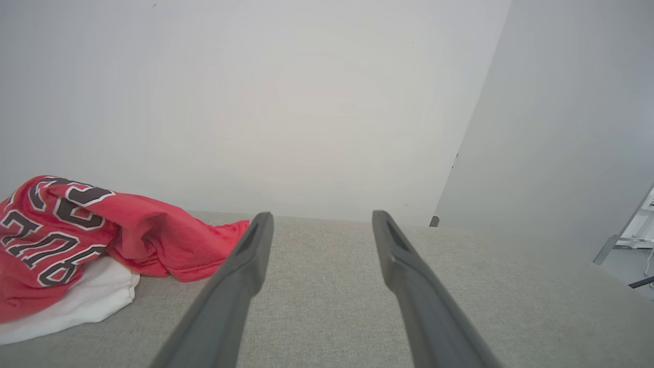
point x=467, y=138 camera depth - 28.6 inches
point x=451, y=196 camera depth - 32.3 inches
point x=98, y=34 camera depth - 16.8 inches
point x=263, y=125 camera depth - 22.2 inches
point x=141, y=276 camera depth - 10.8 inches
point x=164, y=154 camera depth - 21.6 inches
